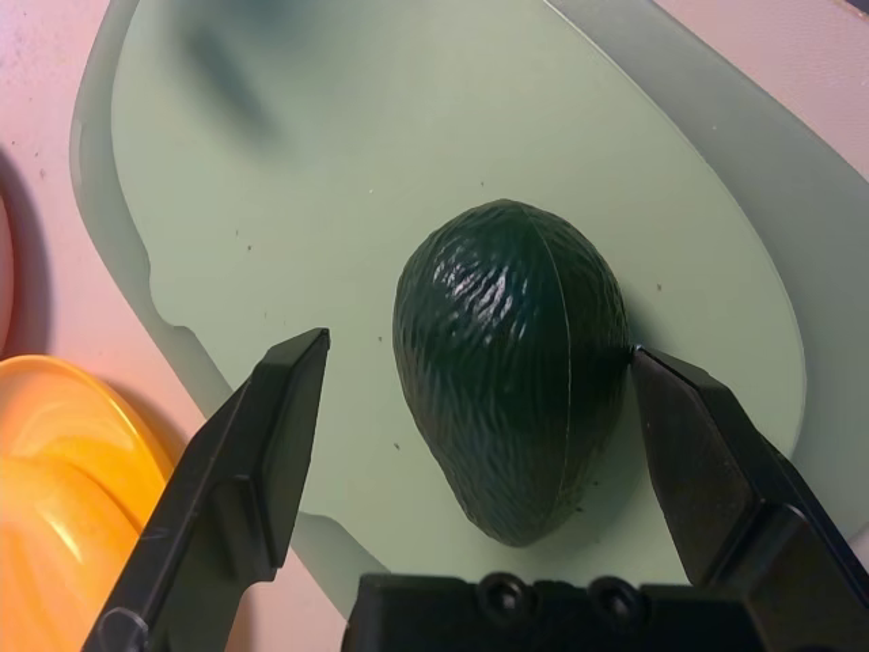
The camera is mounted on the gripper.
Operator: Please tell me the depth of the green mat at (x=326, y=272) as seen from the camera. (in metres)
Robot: Somewhere near 0.22 m.
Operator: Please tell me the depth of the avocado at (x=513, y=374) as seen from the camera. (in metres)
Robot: Somewhere near 0.12 m.
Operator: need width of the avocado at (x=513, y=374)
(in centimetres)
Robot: 6 cm
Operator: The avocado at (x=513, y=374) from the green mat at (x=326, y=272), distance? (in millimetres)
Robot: I'd say 123 mm.
